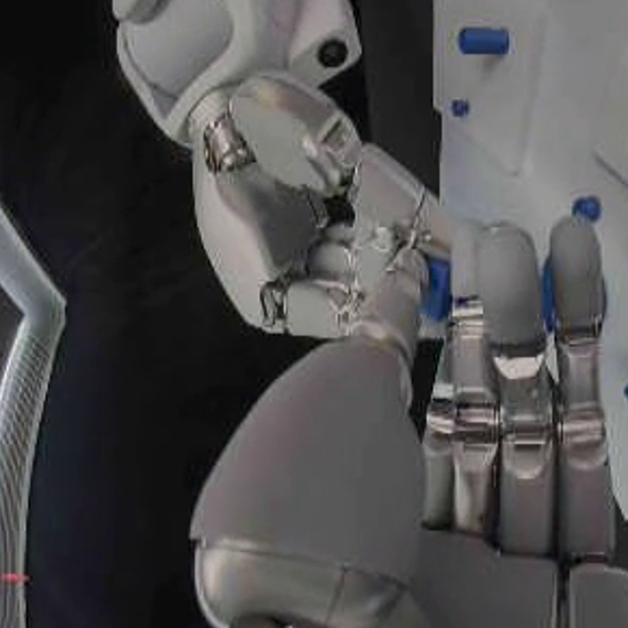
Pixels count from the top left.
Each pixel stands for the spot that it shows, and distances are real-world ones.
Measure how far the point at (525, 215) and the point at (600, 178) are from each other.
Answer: Around 84 mm.
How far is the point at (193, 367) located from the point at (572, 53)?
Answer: Around 994 mm.
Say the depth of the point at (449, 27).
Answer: Around 209 mm.
